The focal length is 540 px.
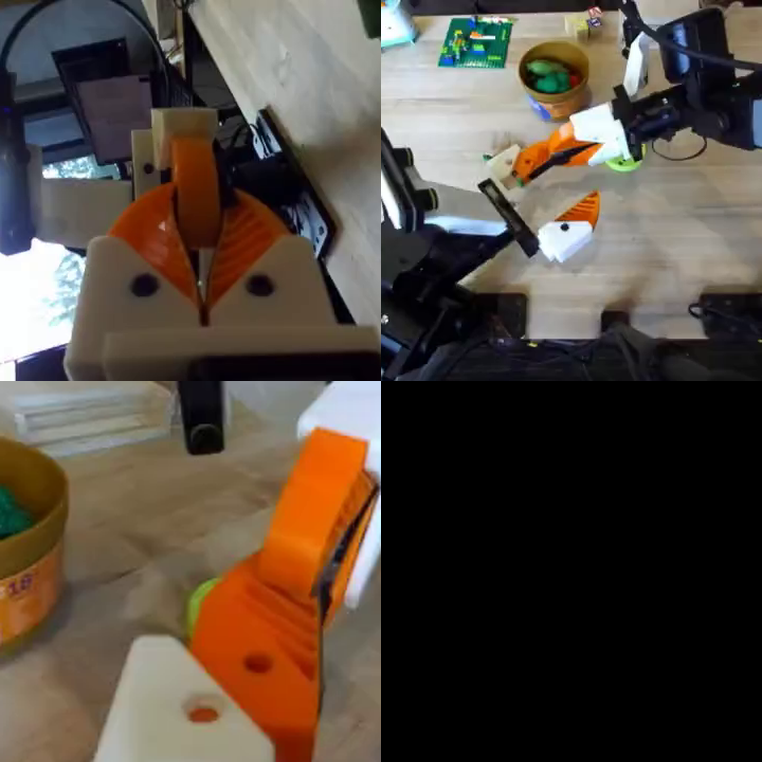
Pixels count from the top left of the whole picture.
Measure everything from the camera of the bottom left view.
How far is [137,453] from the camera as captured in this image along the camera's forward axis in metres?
0.625

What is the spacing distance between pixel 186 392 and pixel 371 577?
0.258 meters

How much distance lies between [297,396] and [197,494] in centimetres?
28.2

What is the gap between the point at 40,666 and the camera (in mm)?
363

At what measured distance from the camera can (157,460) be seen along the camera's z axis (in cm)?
61.5

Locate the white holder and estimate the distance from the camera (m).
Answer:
[180, 734], 0.095 m

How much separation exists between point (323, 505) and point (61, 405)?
496mm

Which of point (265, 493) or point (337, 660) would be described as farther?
point (265, 493)

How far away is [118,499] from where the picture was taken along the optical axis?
0.539m

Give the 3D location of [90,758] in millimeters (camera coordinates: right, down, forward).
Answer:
(-54, 105, 313)

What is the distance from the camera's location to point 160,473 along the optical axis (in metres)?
0.591

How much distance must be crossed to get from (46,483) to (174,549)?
13.8 centimetres

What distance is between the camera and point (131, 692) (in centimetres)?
10.8

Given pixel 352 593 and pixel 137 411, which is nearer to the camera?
pixel 352 593

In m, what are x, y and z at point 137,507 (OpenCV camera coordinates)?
(-0.049, -0.061, 0.529)

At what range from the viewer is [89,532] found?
48.8 cm

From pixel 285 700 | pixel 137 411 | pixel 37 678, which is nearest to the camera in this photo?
pixel 285 700

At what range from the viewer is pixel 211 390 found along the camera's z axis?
32.9 centimetres
